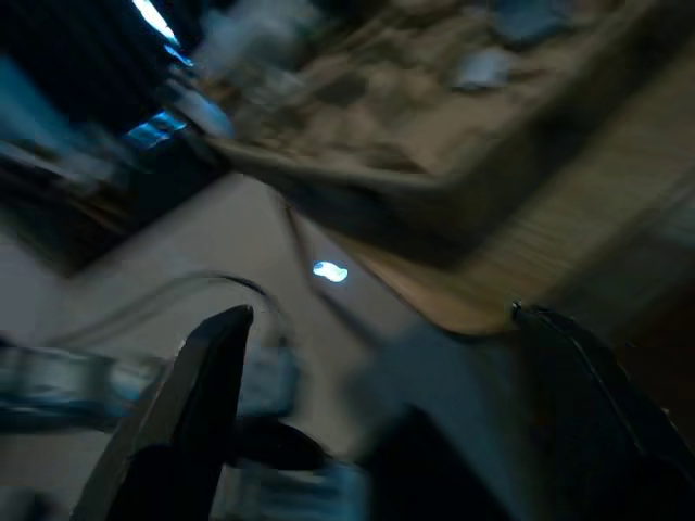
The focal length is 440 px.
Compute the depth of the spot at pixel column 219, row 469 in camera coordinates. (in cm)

8.5 centimeters.

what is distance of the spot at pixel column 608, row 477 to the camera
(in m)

0.069 meters.

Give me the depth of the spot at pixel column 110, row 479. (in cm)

6.1 centimeters.

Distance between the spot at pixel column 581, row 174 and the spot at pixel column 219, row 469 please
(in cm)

20.9 centimeters.

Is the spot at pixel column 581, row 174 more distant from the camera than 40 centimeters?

No.

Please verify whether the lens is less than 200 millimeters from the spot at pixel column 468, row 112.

No.

